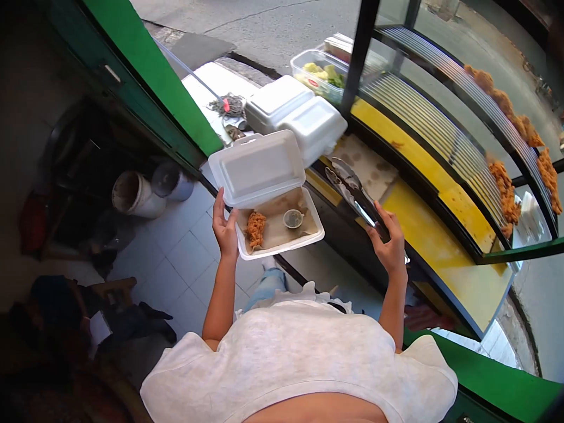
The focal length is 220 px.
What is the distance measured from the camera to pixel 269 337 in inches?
9.01

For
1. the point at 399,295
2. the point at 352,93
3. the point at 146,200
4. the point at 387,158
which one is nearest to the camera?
the point at 399,295

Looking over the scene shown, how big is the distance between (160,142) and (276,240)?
36.08 inches

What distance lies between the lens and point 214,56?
197.4 centimetres

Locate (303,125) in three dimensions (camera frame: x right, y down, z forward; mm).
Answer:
(53, -209, 498)

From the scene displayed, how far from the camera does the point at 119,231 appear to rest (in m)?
1.30

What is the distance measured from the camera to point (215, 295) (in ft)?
1.39

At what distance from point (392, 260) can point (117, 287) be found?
192.9cm

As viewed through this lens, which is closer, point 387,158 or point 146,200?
point 387,158

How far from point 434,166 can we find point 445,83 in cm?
38.5

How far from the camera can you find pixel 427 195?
525 mm

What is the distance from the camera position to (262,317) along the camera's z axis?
257 millimetres

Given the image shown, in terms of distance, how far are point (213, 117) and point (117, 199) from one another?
102.7 cm

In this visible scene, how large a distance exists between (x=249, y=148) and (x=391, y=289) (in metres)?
0.42

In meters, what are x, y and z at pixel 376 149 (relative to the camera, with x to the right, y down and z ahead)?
(0.278, -0.182, 0.576)

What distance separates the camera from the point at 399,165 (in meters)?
0.55

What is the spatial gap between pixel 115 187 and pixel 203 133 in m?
0.77

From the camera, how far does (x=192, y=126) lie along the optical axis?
3.668ft

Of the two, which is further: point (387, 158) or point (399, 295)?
point (387, 158)

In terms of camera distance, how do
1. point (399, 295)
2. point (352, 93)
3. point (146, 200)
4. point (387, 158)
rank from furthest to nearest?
point (146, 200), point (387, 158), point (352, 93), point (399, 295)

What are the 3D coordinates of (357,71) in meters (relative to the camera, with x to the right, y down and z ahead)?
(0.172, -0.318, 0.398)

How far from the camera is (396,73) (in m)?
0.59
